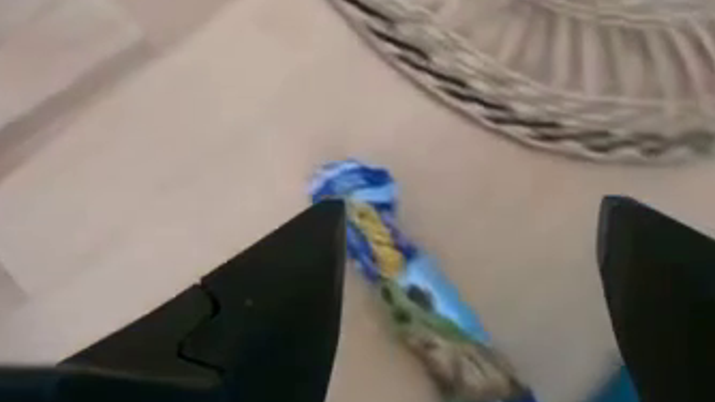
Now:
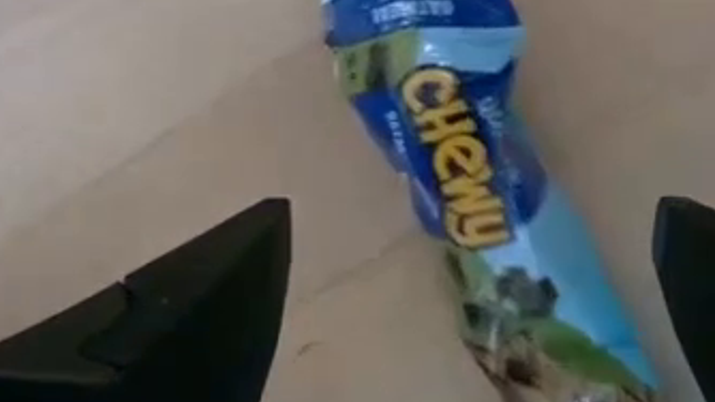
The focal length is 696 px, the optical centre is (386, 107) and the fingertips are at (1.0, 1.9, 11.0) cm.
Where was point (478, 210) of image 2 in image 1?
[391, 260]
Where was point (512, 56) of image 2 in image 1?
[393, 196]
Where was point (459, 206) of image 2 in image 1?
[383, 259]
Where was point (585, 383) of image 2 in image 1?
[461, 346]
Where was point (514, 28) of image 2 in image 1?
[392, 184]
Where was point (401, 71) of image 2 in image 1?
[349, 207]
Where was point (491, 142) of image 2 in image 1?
[391, 229]
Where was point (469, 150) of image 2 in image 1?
[383, 233]
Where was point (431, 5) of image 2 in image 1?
[357, 182]
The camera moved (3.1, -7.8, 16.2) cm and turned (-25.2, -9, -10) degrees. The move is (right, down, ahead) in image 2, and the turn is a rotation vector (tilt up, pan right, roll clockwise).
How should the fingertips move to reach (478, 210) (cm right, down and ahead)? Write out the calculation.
Same point in image 1: (391, 260)
Lens distortion: small
Without the rotation = (391, 260) rotated by (25.2, 9, 10) degrees = (503, -42)
Disparity in y = -42 − 210 = -252 px
Pixels from centre = -42 − 107 = -149 px
Depth = (focal length × move down − pixels from centre × move ahead) / disparity = (696 × (-7.8) − (-149) × 16.2) / (-252) = (-5428.8 − (-2413.8)) / (-252) = -3015 / (-252) = 12.0 cm
Right of the camera = (x − centre x) × depth / focal length = (478 − 386) × 12.0 / 696 = 1.6 cm
Down from the camera = (y − centre y) × depth / focal length = (210 − 107) × 12.0 / 696 = 1.8 cm
Offset = (right, down, depth) − fingertips = (1.6, 1.8, 12.0) − (1.0, 1.9, 11.0) = (0.6, -0.1, 1.0) cm
Is that point where the fingertips would close? maybe
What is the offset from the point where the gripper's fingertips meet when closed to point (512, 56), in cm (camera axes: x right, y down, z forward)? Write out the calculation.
Same point in image 1: (393, 196)
Lens distortion: small
Without the rotation = (393, 196) rotated by (25.2, 9, 10) degrees = (519, -108)
Disparity in y = -108 − 56 = -164 px
Pixels from centre = -108 − 107 = -215 px
Depth = (focal length × move down − pixels from centre × move ahead) / disparity = (696 × (-7.8) − (-215) × 16.2) / (-164) = (-5428.8 − (-3483)) / (-164) = -1945.8 / (-164) = 11.9 cm
Right of the camera = (x − centre x) × depth / focal length = (512 − 386) × 11.9 / 696 = 2.2 cm
Down from the camera = (y − centre y) × depth / focal length = (56 − 107) × 11.9 / 696 = -0.9 cm
Offset = (right, down, depth) − fingertips = (2.2, -0.9, 11.9) − (1.0, 1.9, 11.0) = (1.2, -2.8, 0.9) cm
Is that point where the fingertips would close? no
